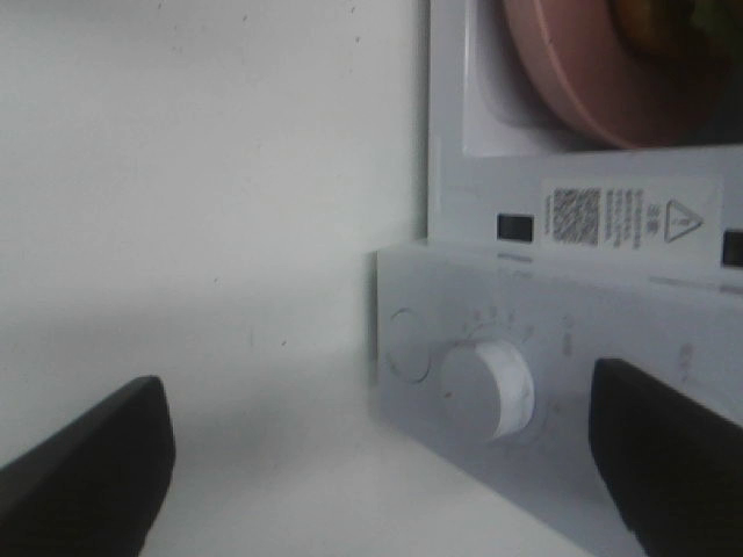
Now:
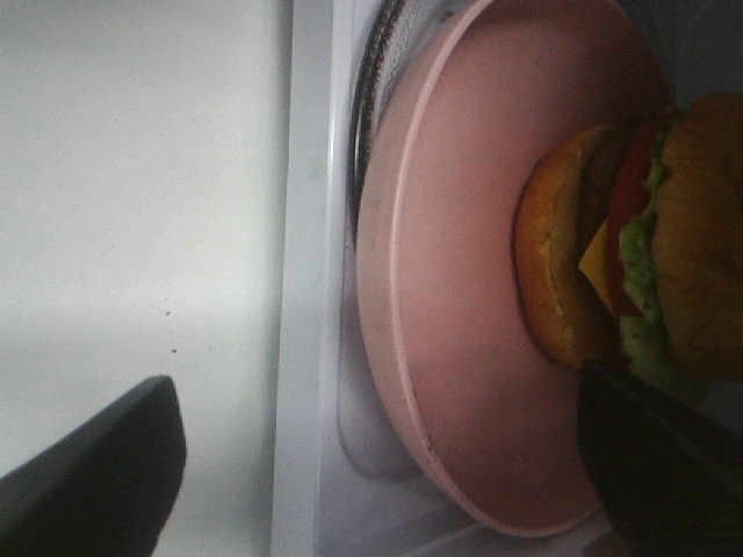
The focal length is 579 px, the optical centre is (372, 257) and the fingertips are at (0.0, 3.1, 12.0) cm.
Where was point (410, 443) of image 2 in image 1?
[532, 49]
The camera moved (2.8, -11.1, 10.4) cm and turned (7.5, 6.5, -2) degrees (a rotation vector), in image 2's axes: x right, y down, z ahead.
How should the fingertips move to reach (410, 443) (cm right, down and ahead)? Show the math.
In image 1: (532, 49)
Lens distortion: small
With the camera's turn undone = (532, 49) rotated by (-7.5, -6.5, 2) degrees = (464, 139)
Parallax in y = 139 − 443 = -304 px
Pixels from centre = 139 − 257 = -118 px
Depth = (focal length × move down − pixels from centre × move ahead) / parallax = (579 × (-11.1) − (-118) × 10.4) / (-304) = (-6426.9 − (-1227.2)) / (-304) = -5199.7 / (-304) = 17.1 cm
Right of the camera = (x − centre x) × depth / focal length = (410 − 372) × 17.1 / 579 = 1.1 cm
Down from the camera = (y − centre y) × depth / focal length = (443 − 257) × 17.1 / 579 = 5.5 cm
Offset = (right, down, depth) − fingertips = (1.1, 5.5, 17.1) − (0.0, 3.1, 12.0) = (1.1, 2.4, 5.1) cm
Would the fingertips close on that exact spot? no
